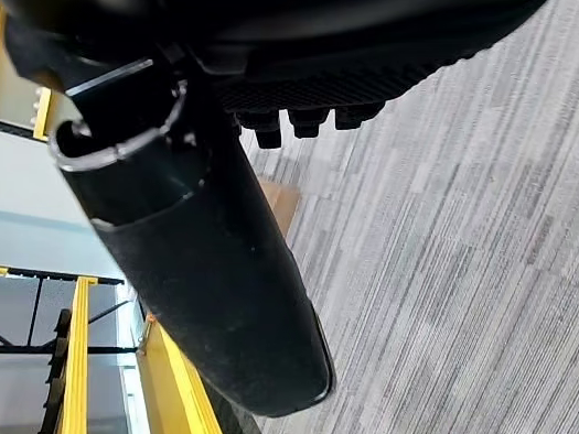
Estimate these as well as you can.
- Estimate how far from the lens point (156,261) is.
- 62 mm.
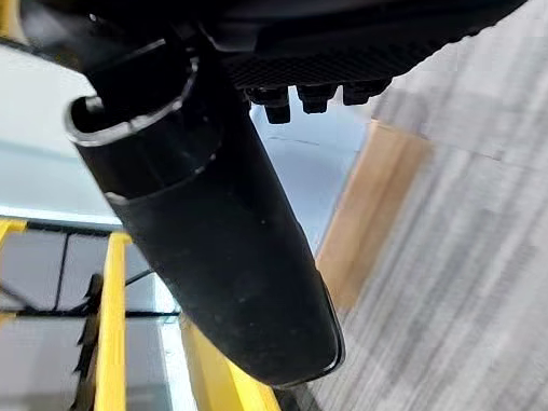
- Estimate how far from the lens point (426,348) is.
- 717 mm.
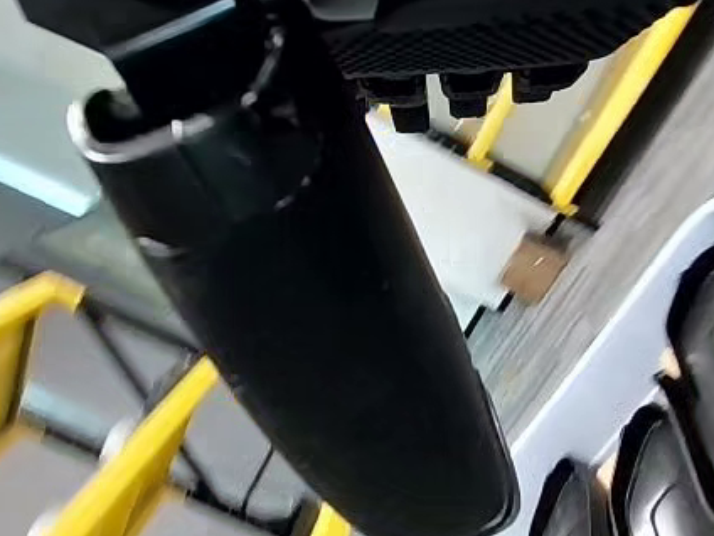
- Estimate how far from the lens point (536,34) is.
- 64 mm.
